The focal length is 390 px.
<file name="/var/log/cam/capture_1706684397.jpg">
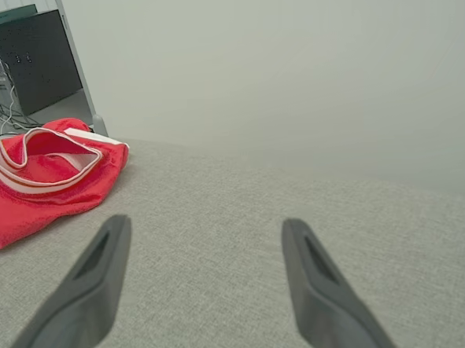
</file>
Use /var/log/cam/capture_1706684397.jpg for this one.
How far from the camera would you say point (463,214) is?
32.0 centimetres
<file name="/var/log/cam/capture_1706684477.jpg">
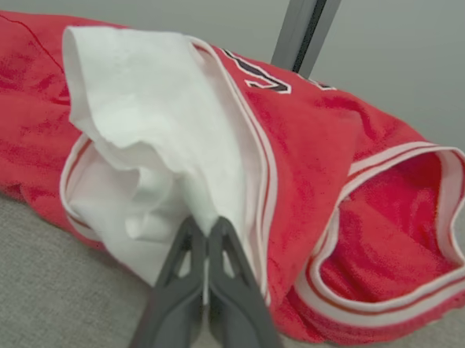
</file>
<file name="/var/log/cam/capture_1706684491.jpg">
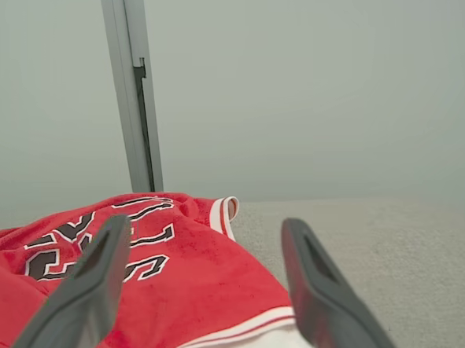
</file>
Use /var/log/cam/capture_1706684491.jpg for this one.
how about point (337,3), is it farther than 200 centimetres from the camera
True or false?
False
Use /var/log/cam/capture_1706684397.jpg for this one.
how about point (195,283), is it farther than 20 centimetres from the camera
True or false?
True
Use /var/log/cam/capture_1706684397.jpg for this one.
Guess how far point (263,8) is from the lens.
67.7 centimetres
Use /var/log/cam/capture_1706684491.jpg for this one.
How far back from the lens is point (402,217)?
42.8 centimetres
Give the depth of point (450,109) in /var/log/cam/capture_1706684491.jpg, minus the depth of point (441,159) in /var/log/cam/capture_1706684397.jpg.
10.9 centimetres
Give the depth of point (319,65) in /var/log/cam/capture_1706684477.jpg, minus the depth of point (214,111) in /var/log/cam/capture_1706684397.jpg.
-24.6 centimetres
